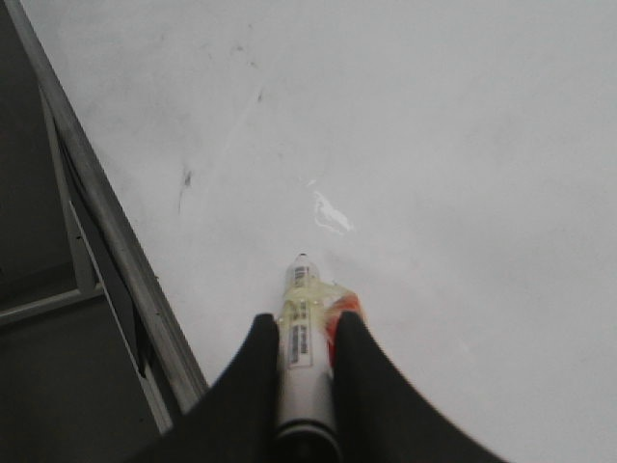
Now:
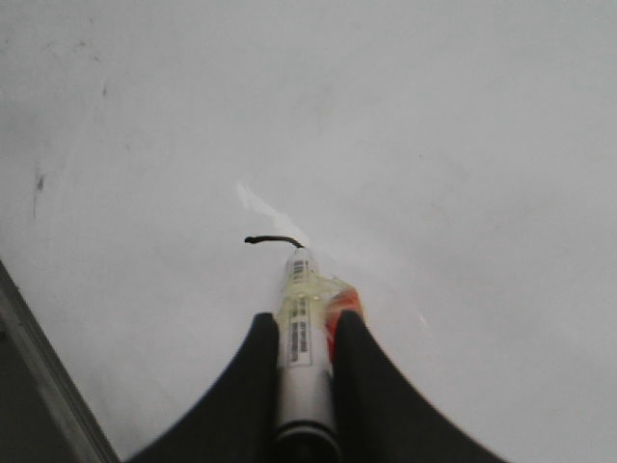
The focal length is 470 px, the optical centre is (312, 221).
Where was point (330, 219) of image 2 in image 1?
[504, 257]
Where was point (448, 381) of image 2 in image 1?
out of view
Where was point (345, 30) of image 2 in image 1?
[538, 56]
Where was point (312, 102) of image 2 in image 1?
[492, 130]
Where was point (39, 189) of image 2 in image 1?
[185, 185]
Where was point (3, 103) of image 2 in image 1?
[155, 98]
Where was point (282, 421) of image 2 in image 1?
on the gripper
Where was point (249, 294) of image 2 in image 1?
[401, 323]
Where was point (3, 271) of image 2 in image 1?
[144, 259]
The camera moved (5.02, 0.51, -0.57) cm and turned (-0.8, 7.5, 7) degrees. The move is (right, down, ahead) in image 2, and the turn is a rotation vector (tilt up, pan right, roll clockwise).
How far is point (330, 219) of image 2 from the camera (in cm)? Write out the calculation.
Same point in image 1: (504, 257)
Lens distortion: small
Without the rotation = (504, 257) rotated by (0.8, -7.5, -7) degrees = (438, 230)
Disparity in x = 438 − 330 = 108 px
Pixels from centre = 438 − 312 = 126 px
Depth = (focal length × move right − pixels from centre × move ahead) / disparity = (470 × 5.02 − 126 × (-0.57)) / 108 = (2359.4 − (-71.82)) / 108 = 2431.22 / 108 = 22.5 cm
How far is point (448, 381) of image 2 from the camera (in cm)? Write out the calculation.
Same point in image 1: out of view, so can't triangulate
Depth by eye ≈ 19.2 cm
